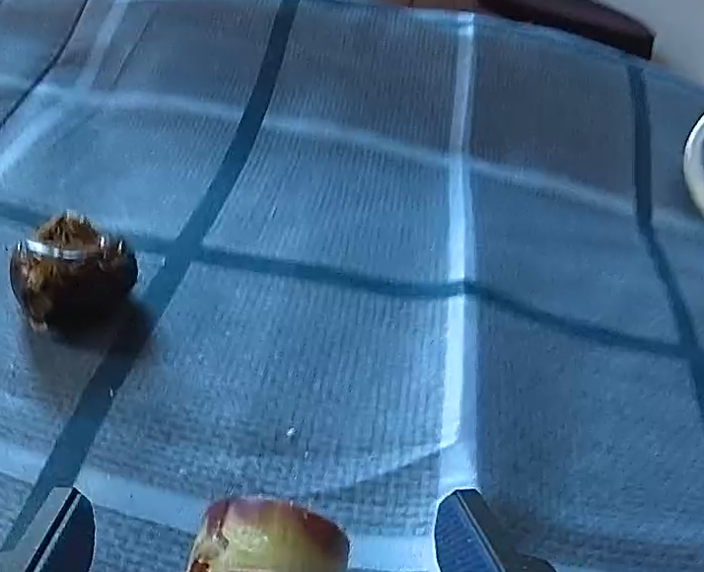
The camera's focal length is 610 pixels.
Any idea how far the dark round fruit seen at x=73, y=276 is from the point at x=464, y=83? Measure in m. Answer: ~0.229 m
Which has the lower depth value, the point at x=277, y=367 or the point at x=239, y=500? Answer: the point at x=239, y=500
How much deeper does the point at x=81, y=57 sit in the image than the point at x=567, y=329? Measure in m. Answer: ~0.098 m
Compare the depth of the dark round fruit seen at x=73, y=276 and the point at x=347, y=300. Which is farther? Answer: the point at x=347, y=300
